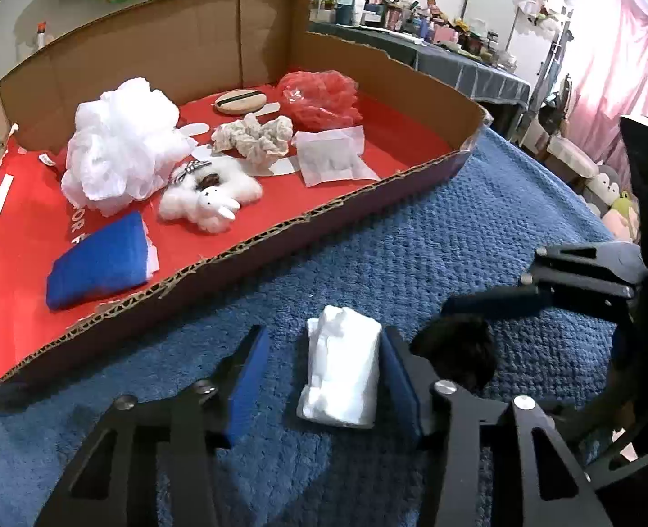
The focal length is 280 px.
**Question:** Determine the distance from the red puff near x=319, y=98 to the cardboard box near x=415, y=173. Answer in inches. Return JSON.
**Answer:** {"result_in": 4}

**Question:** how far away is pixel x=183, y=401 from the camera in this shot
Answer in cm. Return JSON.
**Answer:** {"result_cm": 7}

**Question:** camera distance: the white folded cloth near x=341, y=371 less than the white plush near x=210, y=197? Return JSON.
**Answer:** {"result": true}

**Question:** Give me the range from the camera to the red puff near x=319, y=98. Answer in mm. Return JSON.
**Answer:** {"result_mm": 194}

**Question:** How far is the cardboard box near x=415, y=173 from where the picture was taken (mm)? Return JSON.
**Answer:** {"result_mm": 137}

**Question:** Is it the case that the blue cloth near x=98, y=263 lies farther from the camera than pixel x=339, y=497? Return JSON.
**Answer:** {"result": true}

